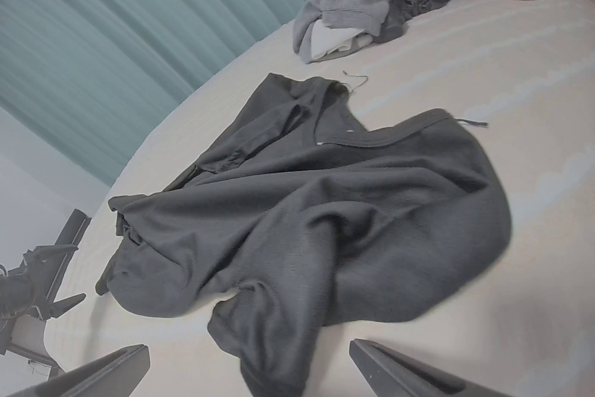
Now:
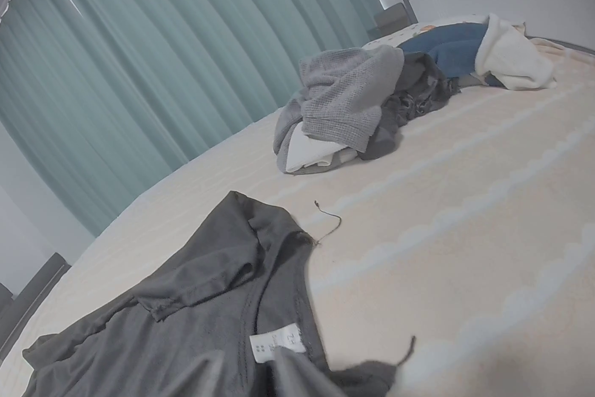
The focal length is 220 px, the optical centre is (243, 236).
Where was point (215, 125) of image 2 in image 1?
[219, 54]
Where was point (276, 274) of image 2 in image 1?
[323, 114]
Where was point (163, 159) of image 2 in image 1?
[169, 96]
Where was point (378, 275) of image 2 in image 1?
[402, 97]
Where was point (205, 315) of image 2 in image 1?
[269, 154]
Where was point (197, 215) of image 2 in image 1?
[230, 113]
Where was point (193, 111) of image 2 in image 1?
[193, 41]
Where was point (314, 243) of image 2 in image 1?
[350, 91]
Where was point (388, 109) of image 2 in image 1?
[394, 5]
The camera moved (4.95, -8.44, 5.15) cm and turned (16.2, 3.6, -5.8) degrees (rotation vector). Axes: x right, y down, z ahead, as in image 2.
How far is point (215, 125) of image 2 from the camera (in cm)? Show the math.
Match in image 1: (219, 54)
Lens distortion: too large to triangulate
Depth ≈ 144.2 cm
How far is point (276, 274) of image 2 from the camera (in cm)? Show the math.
Match in image 1: (323, 114)
Lens distortion: too large to triangulate
Depth ≈ 17.4 cm
